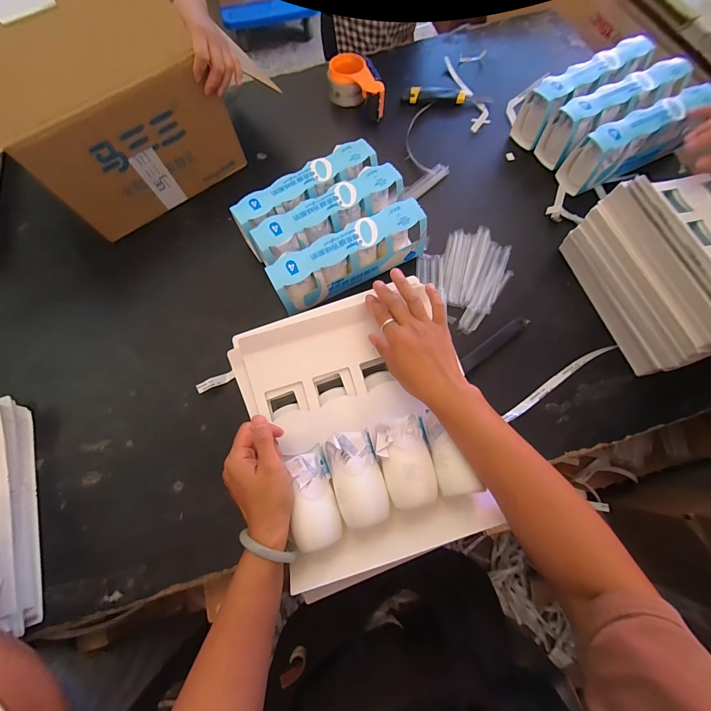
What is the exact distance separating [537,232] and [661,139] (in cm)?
26.3

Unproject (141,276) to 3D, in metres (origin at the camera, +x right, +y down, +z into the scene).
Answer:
(-0.409, -0.152, 0.622)

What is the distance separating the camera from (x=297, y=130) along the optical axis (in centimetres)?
73.4

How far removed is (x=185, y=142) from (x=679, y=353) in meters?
0.86

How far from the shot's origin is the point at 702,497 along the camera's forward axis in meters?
0.51

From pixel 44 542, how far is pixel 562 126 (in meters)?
1.12

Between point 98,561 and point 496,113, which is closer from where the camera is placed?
point 98,561

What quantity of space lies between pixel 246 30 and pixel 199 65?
1.88m

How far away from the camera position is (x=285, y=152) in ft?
2.40

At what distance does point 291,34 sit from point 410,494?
2.51 meters

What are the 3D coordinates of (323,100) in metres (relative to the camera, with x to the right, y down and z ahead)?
(-0.071, -0.574, 0.734)

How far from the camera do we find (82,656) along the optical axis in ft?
1.57

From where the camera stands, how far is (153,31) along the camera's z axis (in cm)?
50.1

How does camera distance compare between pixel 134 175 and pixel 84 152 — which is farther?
pixel 134 175

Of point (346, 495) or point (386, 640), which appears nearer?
point (346, 495)

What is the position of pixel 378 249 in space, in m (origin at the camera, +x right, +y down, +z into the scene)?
(0.041, -0.187, 0.575)

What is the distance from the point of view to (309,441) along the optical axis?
413 millimetres

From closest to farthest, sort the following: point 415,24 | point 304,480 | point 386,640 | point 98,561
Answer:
point 304,480
point 386,640
point 98,561
point 415,24

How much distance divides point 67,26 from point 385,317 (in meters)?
0.62

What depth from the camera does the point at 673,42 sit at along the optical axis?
2.687 ft

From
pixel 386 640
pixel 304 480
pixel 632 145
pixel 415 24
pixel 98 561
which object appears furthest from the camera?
pixel 415 24

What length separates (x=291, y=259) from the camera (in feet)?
1.67

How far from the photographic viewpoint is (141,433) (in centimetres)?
53.4
